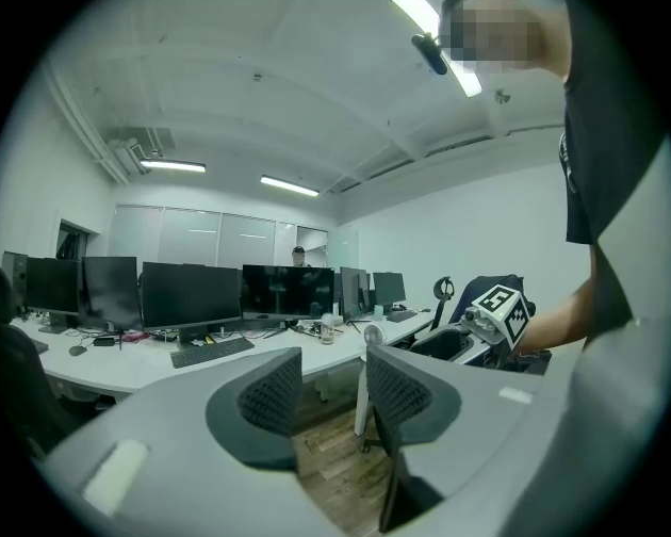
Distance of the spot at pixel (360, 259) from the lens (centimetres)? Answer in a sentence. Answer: From the viewpoint of this photo, the spot at pixel (360, 259) is 364.6 centimetres away.
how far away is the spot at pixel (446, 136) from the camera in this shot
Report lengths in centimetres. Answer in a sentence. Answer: Along the camera's viewing axis, the spot at pixel (446, 136) is 205.0 centimetres out.
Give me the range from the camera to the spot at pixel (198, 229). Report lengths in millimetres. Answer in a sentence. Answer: The spot at pixel (198, 229) appears at a camera distance of 2567 millimetres.
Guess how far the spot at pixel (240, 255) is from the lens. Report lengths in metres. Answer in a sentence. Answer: The estimated depth of the spot at pixel (240, 255) from the camera is 3.060 metres.
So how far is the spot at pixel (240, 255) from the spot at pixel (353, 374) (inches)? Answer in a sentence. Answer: Measured in 3D, the distance from the spot at pixel (240, 255) to the spot at pixel (353, 374) is 118.3 inches.
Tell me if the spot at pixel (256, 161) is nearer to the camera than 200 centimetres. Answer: No.
